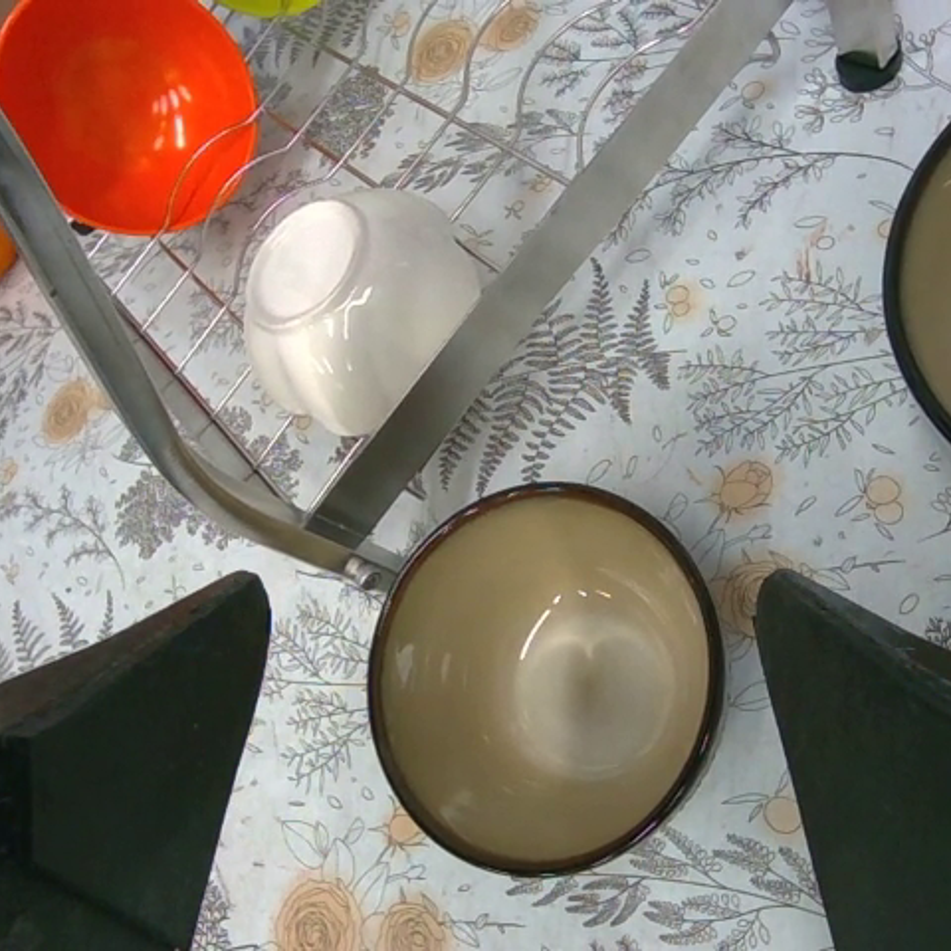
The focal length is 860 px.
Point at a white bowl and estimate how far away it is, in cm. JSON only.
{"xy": [363, 286], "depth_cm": 28.7}
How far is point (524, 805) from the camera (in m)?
0.262
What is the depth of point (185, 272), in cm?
47.7
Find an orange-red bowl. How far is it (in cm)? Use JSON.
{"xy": [119, 78], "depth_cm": 39.6}
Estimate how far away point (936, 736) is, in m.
0.086
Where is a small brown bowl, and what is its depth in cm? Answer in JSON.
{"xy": [545, 662], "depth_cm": 29.9}
